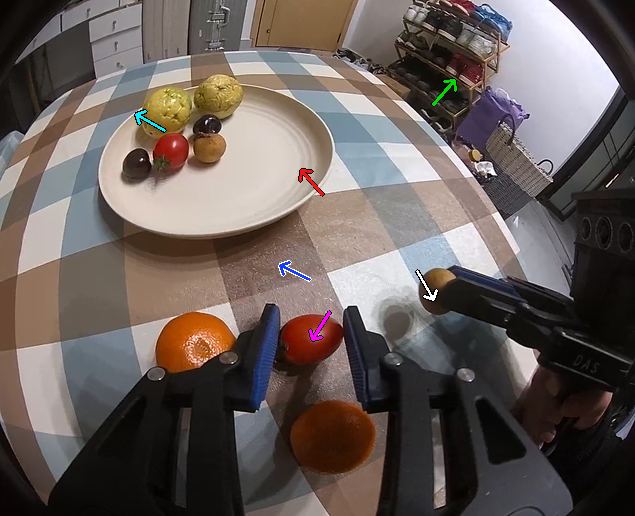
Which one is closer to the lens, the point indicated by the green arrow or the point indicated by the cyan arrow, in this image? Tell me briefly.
The point indicated by the cyan arrow is closer to the camera.
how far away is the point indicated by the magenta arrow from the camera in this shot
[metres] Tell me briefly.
Estimated at 0.126 m.
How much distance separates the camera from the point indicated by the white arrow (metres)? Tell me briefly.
Somewhere near 0.146 m.
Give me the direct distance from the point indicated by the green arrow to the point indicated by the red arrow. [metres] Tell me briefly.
About 1.695 m apart.
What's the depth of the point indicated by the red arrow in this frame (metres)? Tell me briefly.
That's 0.221 m.
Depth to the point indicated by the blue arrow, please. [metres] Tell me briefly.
Maybe 0.179 m.
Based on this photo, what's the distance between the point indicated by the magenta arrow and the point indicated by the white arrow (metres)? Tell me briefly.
I'd say 0.085 m.
